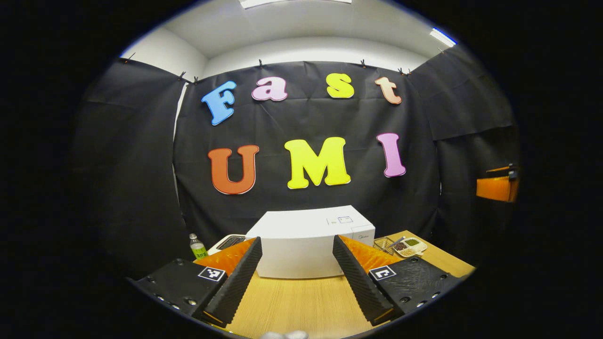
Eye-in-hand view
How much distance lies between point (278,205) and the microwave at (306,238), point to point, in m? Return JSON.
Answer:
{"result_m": 0.418}
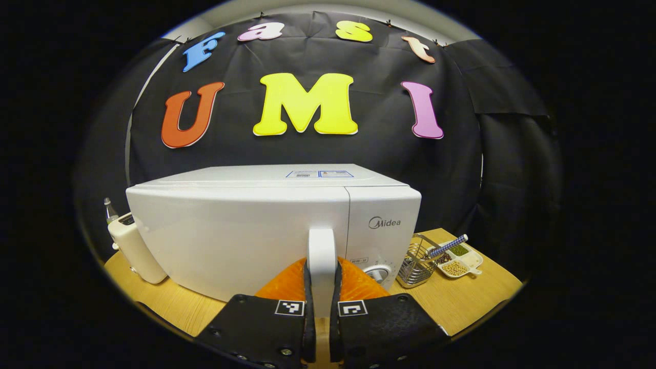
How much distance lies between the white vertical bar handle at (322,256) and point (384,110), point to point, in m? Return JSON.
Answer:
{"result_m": 0.583}
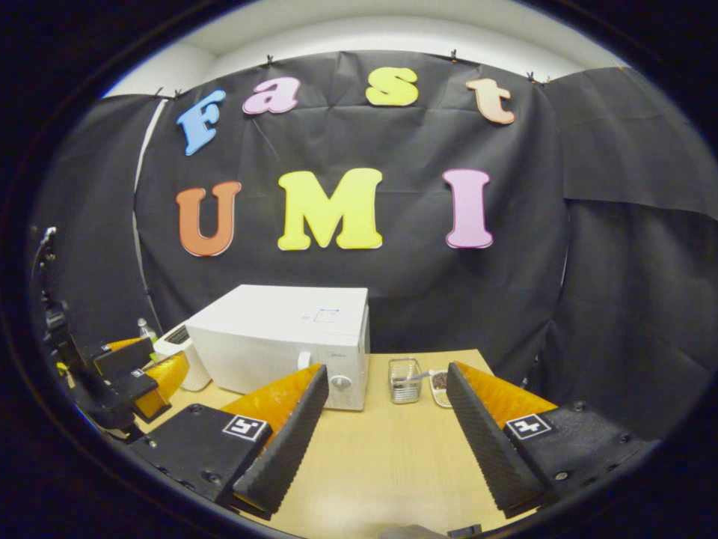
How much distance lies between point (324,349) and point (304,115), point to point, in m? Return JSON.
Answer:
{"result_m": 0.853}
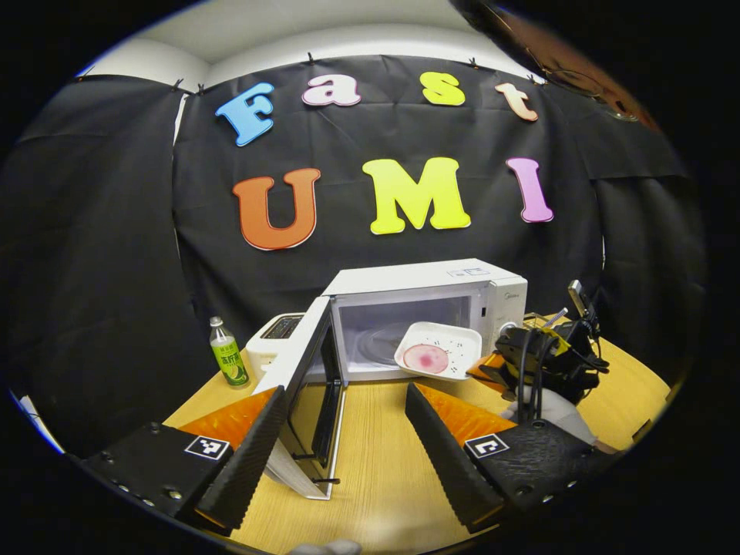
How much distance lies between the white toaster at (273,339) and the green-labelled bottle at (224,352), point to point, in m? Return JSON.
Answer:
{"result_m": 0.139}
